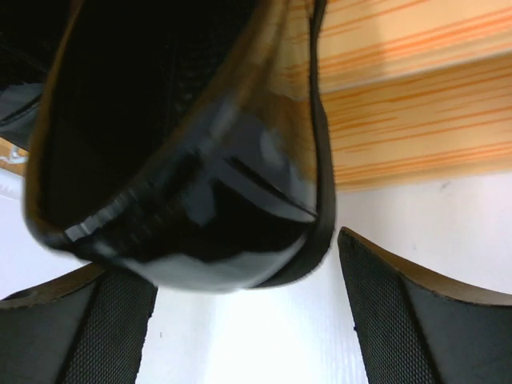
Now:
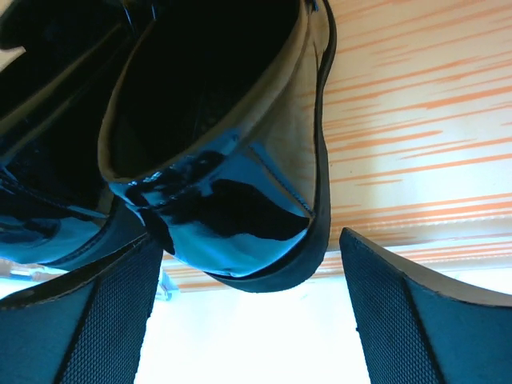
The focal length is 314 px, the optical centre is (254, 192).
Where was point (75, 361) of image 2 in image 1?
on the gripper
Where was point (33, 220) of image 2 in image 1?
out of view
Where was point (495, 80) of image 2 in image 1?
out of view
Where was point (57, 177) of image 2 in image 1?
out of view
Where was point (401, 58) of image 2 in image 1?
out of view
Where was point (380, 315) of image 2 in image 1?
on the gripper
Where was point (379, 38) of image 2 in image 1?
out of view
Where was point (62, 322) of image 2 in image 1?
on the gripper
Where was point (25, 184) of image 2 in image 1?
out of view
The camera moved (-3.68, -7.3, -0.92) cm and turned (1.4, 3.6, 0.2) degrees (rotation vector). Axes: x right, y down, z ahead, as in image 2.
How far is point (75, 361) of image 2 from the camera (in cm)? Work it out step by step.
Match in image 1: it moves with the camera, so can't triangulate
Depth ≈ 7.7 cm
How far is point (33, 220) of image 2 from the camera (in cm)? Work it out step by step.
Match in image 1: out of view, so can't triangulate
Depth ≈ 14.2 cm
